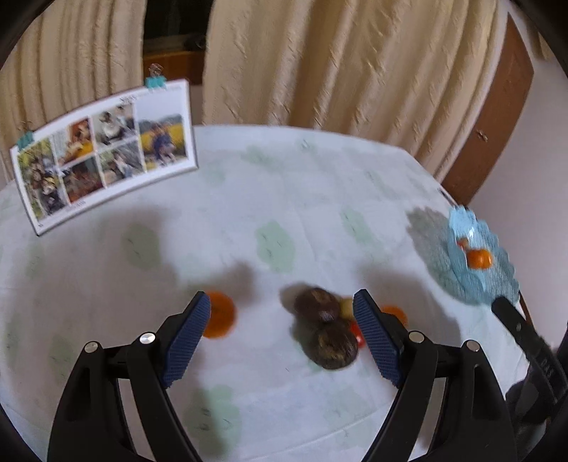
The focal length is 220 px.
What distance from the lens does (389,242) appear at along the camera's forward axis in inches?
11.16

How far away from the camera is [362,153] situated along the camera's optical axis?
18.11 inches

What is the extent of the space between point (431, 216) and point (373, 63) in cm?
50.0

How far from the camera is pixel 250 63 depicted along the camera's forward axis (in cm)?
45.0

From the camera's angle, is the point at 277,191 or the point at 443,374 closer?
the point at 443,374

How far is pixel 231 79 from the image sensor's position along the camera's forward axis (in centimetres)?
48.3

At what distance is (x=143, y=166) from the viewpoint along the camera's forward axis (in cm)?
25.5

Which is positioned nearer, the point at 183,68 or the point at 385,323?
the point at 385,323

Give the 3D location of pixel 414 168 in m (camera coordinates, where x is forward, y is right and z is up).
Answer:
(0.497, 0.360, 0.181)

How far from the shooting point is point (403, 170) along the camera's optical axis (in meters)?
0.463

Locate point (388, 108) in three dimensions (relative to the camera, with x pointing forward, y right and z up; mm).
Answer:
(685, 422, 498)

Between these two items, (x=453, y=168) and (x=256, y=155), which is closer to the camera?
(x=256, y=155)

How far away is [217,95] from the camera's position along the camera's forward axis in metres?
0.506

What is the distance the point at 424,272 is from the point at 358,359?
0.558 feet

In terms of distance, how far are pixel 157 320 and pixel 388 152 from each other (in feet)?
1.993

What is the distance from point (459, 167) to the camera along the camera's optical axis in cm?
122.7

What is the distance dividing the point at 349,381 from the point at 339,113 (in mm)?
749

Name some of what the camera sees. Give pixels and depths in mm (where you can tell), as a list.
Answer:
- photo calendar (103, 153): 204 mm
- wooden door (493, 121)
- light blue lattice basket (497, 281)
- red tomato (358, 337)
- table (249, 213): 269 mm
